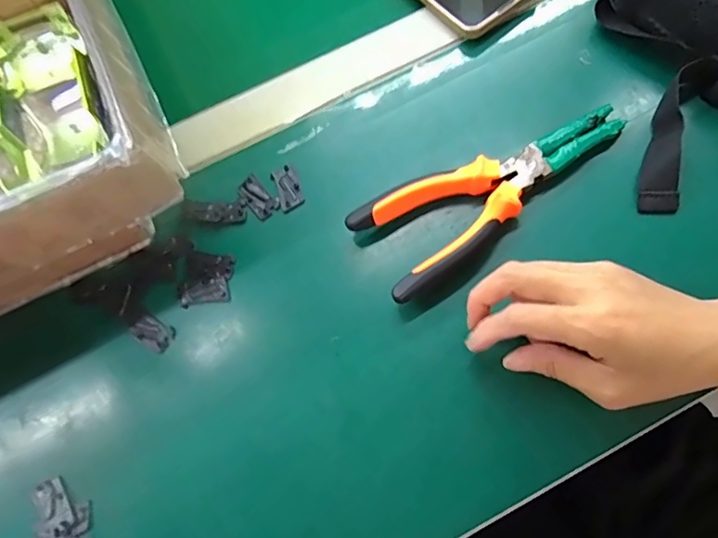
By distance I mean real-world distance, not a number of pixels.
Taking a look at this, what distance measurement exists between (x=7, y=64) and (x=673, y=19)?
0.433 meters

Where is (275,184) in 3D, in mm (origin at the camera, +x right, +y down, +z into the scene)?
(-56, -60, 380)

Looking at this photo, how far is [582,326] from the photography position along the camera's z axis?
0.814ft

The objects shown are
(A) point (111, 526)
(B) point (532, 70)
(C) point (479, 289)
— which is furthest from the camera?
(B) point (532, 70)

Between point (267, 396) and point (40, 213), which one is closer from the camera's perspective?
point (40, 213)

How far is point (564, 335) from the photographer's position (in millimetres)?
253

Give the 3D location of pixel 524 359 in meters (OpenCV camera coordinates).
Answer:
(0.096, 0.052, 0.290)

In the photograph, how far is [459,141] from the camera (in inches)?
14.61

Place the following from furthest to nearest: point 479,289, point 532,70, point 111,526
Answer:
point 532,70 > point 111,526 > point 479,289

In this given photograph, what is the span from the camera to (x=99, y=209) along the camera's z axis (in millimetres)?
308

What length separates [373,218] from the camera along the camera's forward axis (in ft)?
1.116

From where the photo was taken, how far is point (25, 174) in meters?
0.318

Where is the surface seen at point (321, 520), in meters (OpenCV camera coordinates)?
(-0.020, 0.149, 0.315)

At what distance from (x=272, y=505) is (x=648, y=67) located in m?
0.391

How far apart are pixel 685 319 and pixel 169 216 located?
0.334m

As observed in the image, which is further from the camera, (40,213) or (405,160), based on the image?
(405,160)

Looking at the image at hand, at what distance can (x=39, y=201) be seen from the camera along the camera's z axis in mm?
291

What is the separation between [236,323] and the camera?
35.4 centimetres

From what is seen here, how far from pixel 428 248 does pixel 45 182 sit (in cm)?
21.4

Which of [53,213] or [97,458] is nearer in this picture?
[53,213]

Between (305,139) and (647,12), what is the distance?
262 millimetres

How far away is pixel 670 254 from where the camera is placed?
395mm

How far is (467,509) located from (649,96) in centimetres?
30.8
